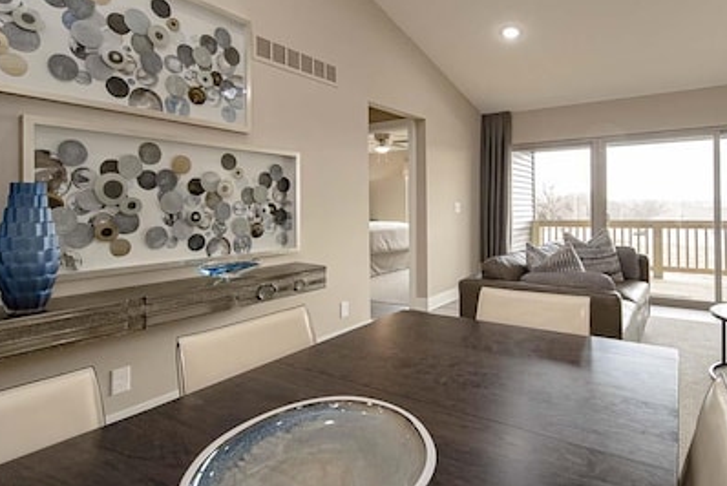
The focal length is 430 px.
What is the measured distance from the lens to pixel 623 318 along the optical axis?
224cm

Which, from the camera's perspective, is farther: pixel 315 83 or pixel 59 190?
pixel 315 83

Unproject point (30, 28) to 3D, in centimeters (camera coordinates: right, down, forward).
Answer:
(-138, -93, 209)

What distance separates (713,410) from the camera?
724 mm

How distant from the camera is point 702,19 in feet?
9.50

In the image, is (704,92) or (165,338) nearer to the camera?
(165,338)

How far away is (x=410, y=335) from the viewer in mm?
1491

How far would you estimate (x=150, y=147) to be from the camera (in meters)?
2.47

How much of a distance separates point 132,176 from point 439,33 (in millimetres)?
2900

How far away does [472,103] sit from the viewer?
5.14m

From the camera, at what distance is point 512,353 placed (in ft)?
4.11

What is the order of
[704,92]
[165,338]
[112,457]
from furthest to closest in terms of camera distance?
[704,92] → [165,338] → [112,457]

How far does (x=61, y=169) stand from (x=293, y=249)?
1349 mm

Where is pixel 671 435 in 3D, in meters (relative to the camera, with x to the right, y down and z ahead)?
(0.61, 0.38, 0.77)

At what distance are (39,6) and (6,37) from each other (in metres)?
0.20

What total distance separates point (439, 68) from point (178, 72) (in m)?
2.87

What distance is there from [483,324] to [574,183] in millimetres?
4102

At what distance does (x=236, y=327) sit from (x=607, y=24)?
145 inches

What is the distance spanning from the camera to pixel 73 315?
1.99 meters

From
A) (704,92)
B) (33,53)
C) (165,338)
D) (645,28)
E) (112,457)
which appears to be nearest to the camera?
(112,457)

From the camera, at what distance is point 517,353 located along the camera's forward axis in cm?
125

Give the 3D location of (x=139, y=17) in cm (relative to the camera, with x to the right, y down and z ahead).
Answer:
(-111, -118, 241)

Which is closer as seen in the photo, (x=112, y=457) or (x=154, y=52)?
(x=112, y=457)
